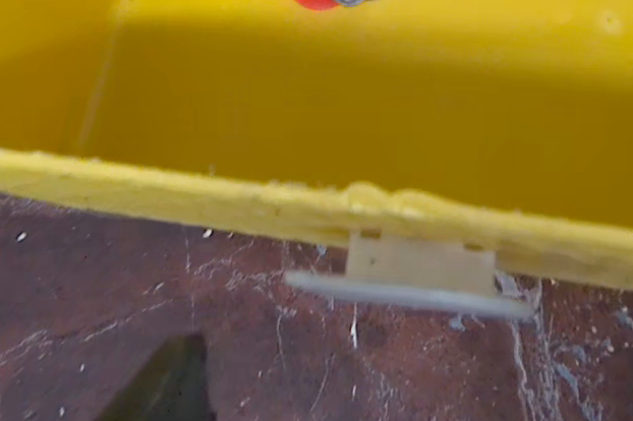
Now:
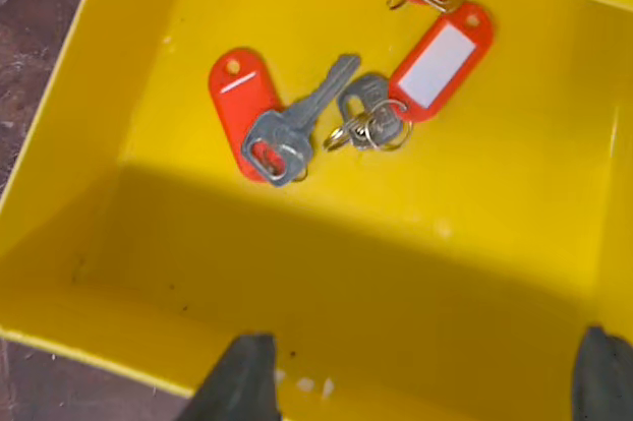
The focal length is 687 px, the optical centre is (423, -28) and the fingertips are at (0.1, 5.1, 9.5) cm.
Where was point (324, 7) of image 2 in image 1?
out of view
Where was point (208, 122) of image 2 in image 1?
out of view
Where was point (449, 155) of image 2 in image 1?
out of view
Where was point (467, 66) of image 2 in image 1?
out of view
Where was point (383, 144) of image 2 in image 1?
out of view
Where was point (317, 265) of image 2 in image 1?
[425, 106]
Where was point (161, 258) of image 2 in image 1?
[185, 139]
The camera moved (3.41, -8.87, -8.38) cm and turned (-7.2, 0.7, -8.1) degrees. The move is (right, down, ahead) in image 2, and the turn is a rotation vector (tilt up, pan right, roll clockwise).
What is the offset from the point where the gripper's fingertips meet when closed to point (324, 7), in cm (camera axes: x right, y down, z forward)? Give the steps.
Match in image 1: out of view, so can't triangulate
Estimated depth ≈ 27.1 cm
Right of the camera = (x - centre x) * depth / focal length = (324 - 423) * 27.1 / 687 = -3.9 cm
Down from the camera = (y - centre y) * depth / focal length = (7 - (-28)) * 27.1 / 687 = 1.4 cm
From the fingertips = (right, down, depth) - fingertips = (-3.9, 1.4, 27.1) - (0.1, 5.1, 9.5) = (-4.0, -3.7, 17.6) cm
Would closing now pinch that exact spot? no
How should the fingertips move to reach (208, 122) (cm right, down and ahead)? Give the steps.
Match in image 1: out of view, so can't triangulate
Estimated depth ≈ 26.2 cm
Right of the camera ≈ -8.2 cm
Down from the camera ≈ 5.3 cm
From the fingertips = (right, down, depth) - fingertips = (-8.2, 5.3, 26.2) - (0.1, 5.1, 9.5) = (-8.3, 0.2, 16.7) cm
Would closing now pinch that exact spot? no
